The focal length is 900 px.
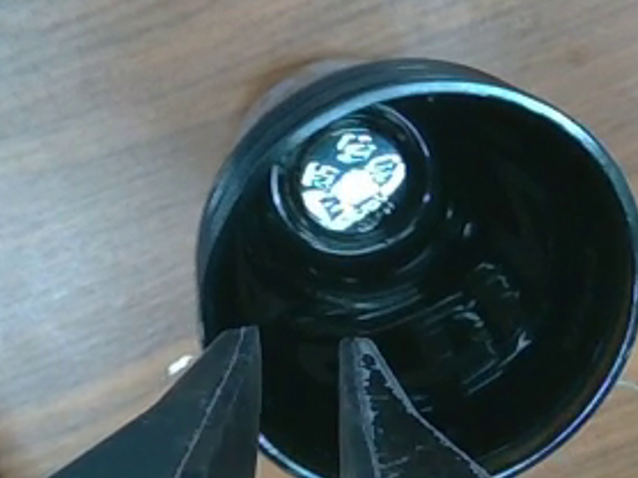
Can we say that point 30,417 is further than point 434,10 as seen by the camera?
Yes

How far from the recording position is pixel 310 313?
0.231 meters

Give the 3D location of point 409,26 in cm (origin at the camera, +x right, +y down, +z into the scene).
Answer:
(2.8, -6.6, 27.3)

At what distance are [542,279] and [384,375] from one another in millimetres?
99

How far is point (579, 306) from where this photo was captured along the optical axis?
0.652ft

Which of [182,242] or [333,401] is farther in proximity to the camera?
[182,242]

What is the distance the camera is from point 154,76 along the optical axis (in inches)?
10.54

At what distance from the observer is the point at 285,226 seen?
251 millimetres

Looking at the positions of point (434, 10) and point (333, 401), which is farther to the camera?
point (434, 10)

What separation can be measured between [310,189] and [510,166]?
0.199 feet

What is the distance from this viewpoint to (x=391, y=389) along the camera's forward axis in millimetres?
114

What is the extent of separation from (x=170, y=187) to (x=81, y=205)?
0.028 m

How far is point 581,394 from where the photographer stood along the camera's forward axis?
0.191 m

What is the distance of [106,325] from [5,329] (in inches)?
1.23

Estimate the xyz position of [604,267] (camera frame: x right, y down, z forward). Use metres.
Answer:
(0.061, 0.006, 0.189)

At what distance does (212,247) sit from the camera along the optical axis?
0.553ft

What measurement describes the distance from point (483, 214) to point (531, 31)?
0.079 m

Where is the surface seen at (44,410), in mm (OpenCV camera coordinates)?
(-90, 56, 299)

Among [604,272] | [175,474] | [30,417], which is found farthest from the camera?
[30,417]

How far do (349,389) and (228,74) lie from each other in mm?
170

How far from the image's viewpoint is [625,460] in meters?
0.341

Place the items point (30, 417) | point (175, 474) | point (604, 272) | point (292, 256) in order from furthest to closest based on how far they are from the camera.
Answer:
point (30, 417), point (292, 256), point (604, 272), point (175, 474)

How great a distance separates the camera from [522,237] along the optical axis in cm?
21.8
